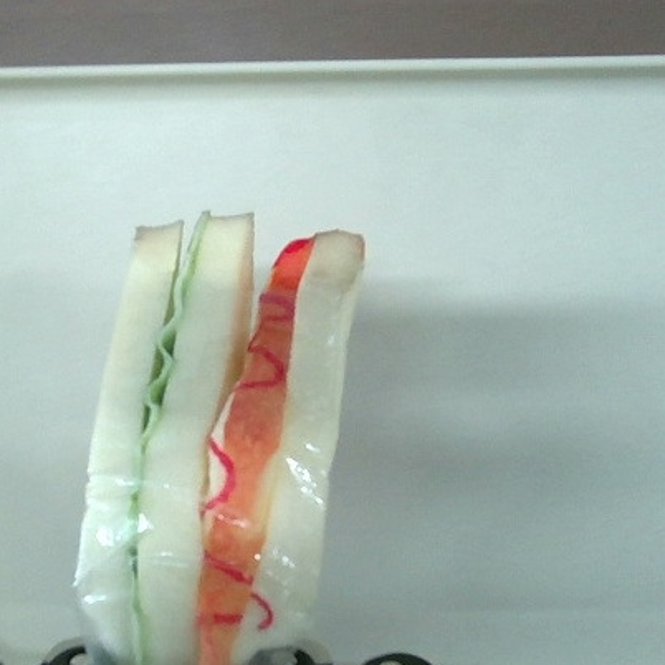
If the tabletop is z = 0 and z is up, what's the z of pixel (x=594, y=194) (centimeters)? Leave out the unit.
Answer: 0.0
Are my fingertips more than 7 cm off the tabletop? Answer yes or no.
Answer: Yes.
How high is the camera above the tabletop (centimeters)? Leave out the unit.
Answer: 25.0
